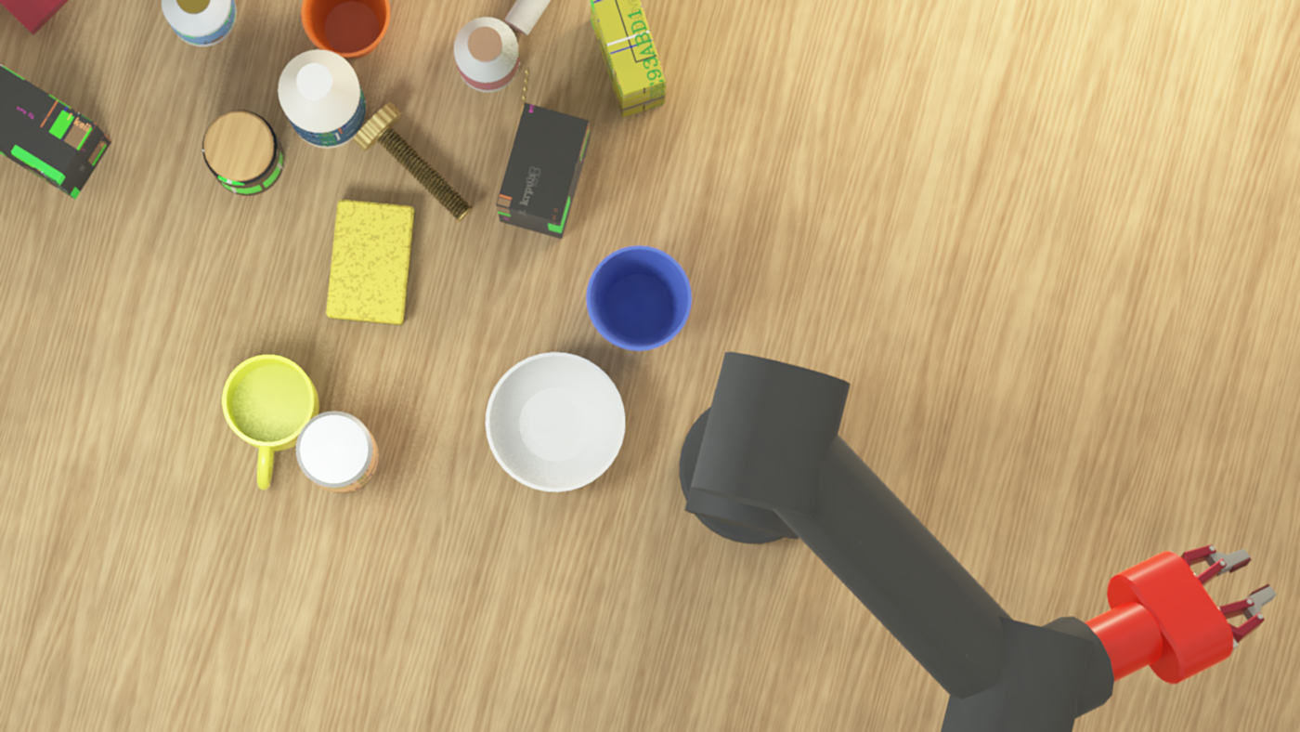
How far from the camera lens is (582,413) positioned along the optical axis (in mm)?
5000

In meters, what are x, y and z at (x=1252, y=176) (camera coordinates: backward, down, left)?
(-5.021, -0.167, -0.533)

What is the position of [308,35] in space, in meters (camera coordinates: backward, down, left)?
(-4.911, -0.286, 0.296)

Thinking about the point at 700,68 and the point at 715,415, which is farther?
the point at 700,68

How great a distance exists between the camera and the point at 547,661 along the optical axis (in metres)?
4.99

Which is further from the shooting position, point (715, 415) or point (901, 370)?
point (901, 370)

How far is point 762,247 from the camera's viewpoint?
5.01 meters

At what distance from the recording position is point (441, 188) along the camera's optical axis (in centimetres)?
498.6

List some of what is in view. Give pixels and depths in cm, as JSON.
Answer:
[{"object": "cup", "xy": [639, 297], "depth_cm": 500.7}, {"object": "can", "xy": [337, 451], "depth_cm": 487.9}]

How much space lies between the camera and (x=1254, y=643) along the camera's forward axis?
5.00m

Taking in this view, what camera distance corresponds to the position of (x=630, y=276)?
5.01 meters

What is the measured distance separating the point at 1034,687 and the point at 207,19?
1001 millimetres

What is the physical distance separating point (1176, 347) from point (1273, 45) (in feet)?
0.93

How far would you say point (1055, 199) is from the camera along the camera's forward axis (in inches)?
197.60

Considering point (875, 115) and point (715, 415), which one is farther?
point (875, 115)

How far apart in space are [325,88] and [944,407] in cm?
63.5

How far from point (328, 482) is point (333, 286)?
0.650 ft

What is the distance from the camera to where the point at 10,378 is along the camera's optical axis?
5004 millimetres
